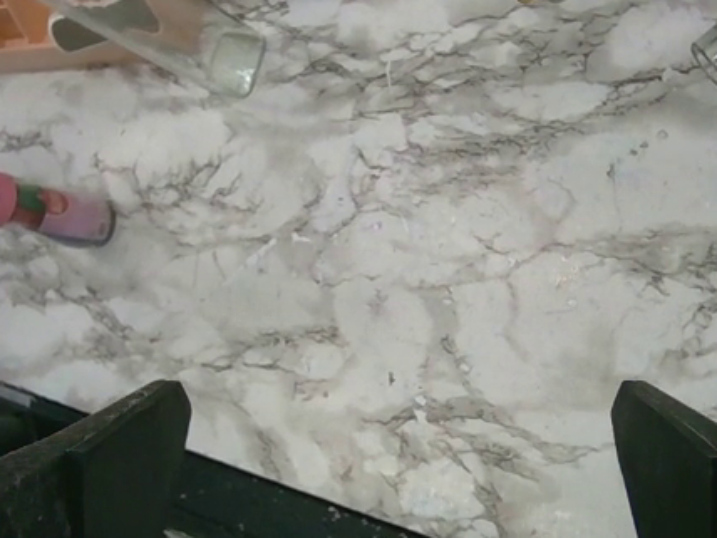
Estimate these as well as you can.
Query: Compared to the surface at x=602, y=190, how much farther from the lens is the surface at x=248, y=496?
A) 101mm B) 56mm
Result: A
Query: Depth order question: does the surface at x=185, y=160 come after the surface at x=521, y=302 going away from the camera?
A) Yes B) No
Result: A
Query: How much is the distance from the surface at x=327, y=52 to the surface at x=672, y=200?
A) 280mm B) 527mm C) 148mm D) 994mm
Result: A
Query: From where the camera sits, does the surface at x=672, y=200 lie nearer than the surface at x=327, y=52?
A) Yes B) No
Result: A
Query: How far into the scene is the surface at x=712, y=119, counting from the camera?
A) 158mm B) 406mm C) 253mm D) 652mm
Result: B
